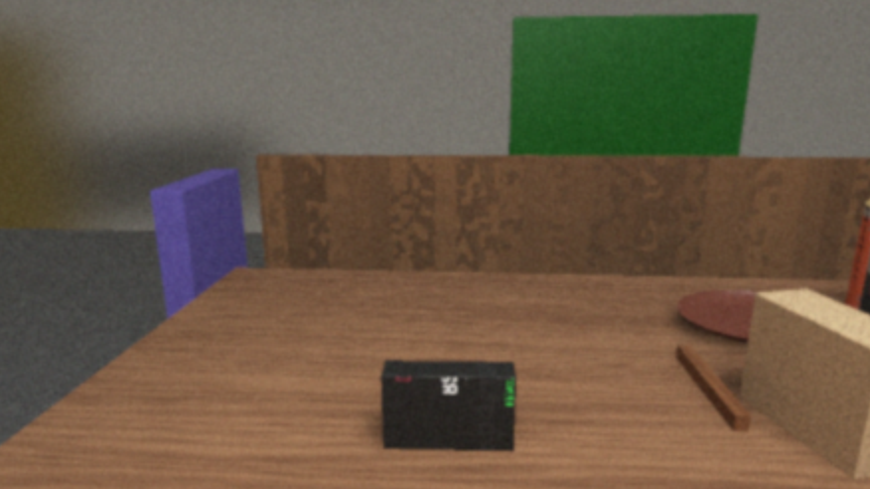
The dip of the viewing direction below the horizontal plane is 14 degrees.
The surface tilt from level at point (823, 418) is 90 degrees.
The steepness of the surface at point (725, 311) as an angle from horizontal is 2 degrees.
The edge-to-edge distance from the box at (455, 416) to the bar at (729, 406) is 153 millimeters.
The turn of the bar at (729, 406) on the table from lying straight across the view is 89 degrees.
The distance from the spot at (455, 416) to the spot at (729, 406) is 198 millimeters.
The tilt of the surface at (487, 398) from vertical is 0 degrees.
